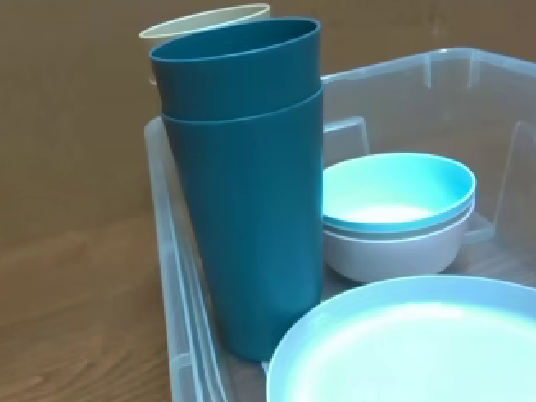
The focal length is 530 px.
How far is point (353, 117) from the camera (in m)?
0.449
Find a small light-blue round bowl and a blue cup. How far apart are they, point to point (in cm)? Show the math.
Small light-blue round bowl: at (394, 192), depth ≈ 43.7 cm
Blue cup: at (236, 71), depth ≈ 24.3 cm
Offset across the image ≈ 14.9 cm
Depth offset = 43.7 − 24.3 = 19.4 cm
Straight-line distance = √(offset across the image² + depth offset²) = √(14.9² + 19.4²) = 24.5 cm
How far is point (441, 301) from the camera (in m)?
0.336
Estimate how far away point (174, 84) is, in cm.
25.9
